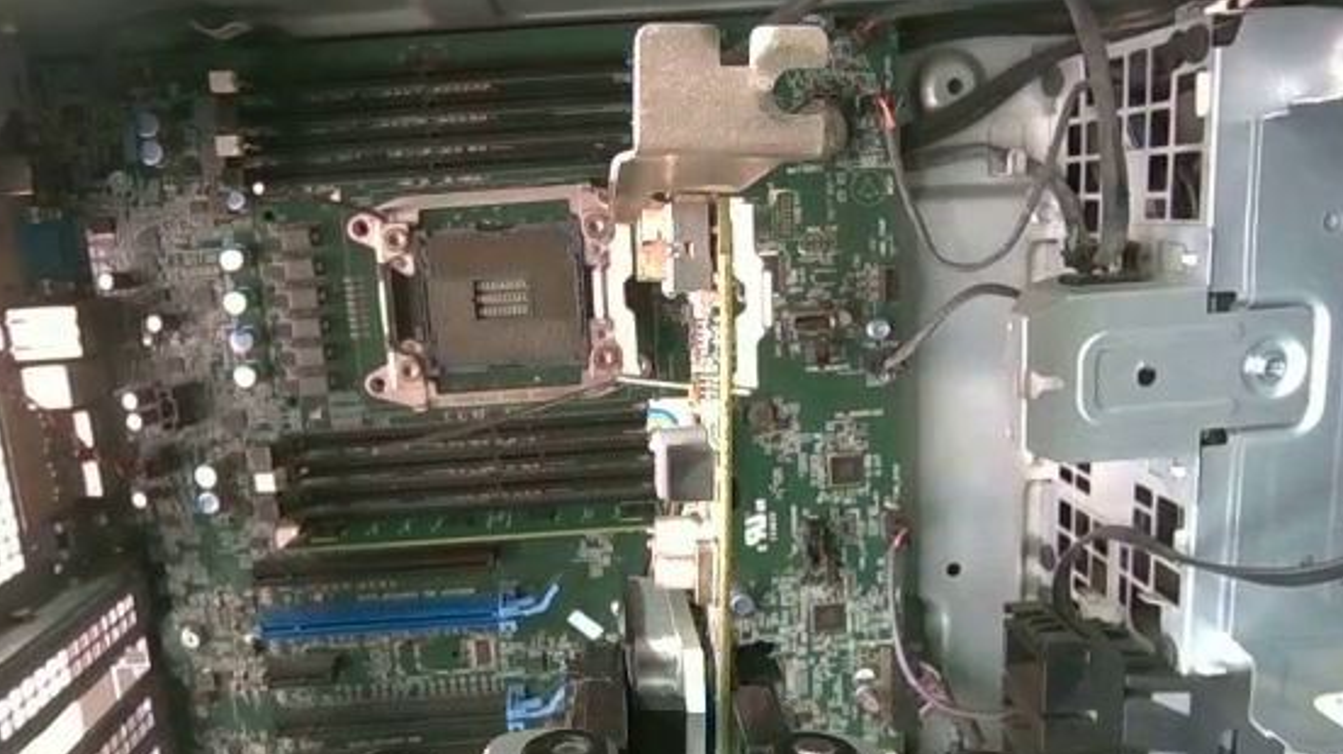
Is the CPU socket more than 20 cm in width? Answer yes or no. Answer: no
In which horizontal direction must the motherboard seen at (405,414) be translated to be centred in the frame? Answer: right
